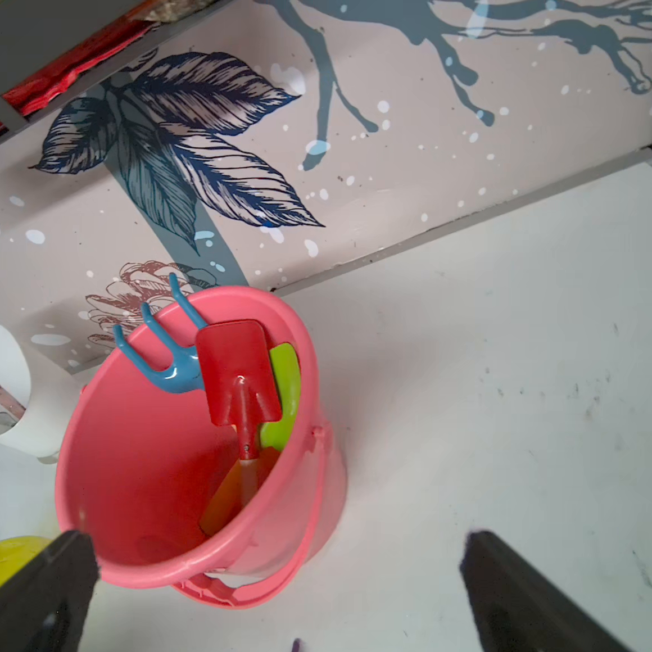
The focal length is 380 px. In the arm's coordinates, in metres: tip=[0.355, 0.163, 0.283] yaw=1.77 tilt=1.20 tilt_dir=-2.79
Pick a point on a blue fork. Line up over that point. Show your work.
Blue fork: pixel (177, 380)
Where the gripper would land: (415, 639)
Error right in the image ≈ -0.157 m
Error up in the image ≈ 0.171 m
Image right, in the arm's axes = (cos(yaw), sin(yaw)) = (cos(1.77), sin(1.77)) = (-0.198, 0.980)
Image up, in the arm's axes = (-sin(yaw), cos(yaw)) = (-0.980, -0.198)
Move = error right × image right + error up × image up = -0.157 × (-0.198, 0.980) + 0.171 × (-0.980, -0.198) = (-0.136, -0.188) m
Target = tip + move = (0.355, 0.163) + (-0.136, -0.188) = (0.219, -0.025) m
Length of the move = √((-0.136)² + (-0.188)²) = 0.232 m
Lined up before the move (within 0.02 m)? 0.232 ≥ 0.02, so no
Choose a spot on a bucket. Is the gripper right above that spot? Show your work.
Bucket: pixel (148, 457)
Where the gripper would land: (415, 639)
Error right in the image ≈ -0.207 m
Error up in the image ≈ 0.126 m
Image right, in the arm's axes = (cos(yaw), sin(yaw)) = (cos(1.77), sin(1.77)) = (-0.198, 0.980)
Image up, in the arm's axes = (-sin(yaw), cos(yaw)) = (-0.980, -0.198)
Move = error right × image right + error up × image up = -0.207 × (-0.198, 0.980) + 0.126 × (-0.980, -0.198) = (-0.082, -0.228) m
Target = tip + move = (0.355, 0.163) + (-0.082, -0.228) = (0.273, -0.065) m
Length of the move = √((-0.082)² + (-0.228)²) = 0.242 m
Lined up (within 0.02 m)? 0.242 ≥ 0.02, so no
